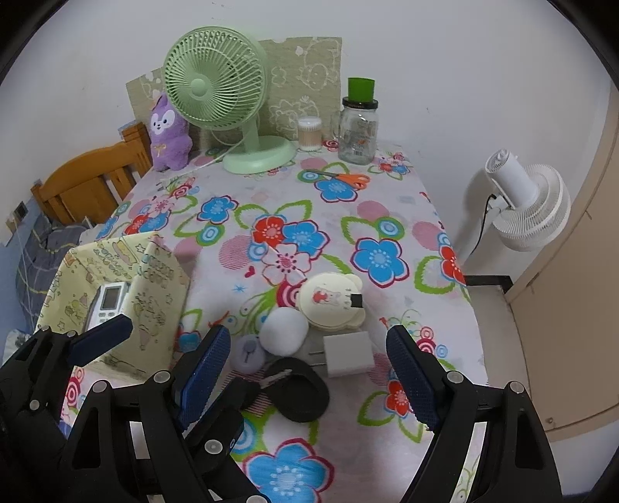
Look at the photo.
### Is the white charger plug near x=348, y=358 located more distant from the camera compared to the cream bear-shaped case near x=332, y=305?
Nope.

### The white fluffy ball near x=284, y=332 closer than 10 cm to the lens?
Nope.

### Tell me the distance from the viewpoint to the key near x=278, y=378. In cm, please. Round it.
22 cm.

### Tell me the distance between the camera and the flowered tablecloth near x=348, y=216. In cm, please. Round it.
36 cm.

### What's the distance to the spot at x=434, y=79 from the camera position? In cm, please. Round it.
38 cm.

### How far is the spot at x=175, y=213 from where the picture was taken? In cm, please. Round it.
40 cm.

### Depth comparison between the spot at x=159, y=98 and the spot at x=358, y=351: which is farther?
The spot at x=159, y=98.

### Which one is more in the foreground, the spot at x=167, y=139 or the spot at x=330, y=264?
The spot at x=330, y=264.

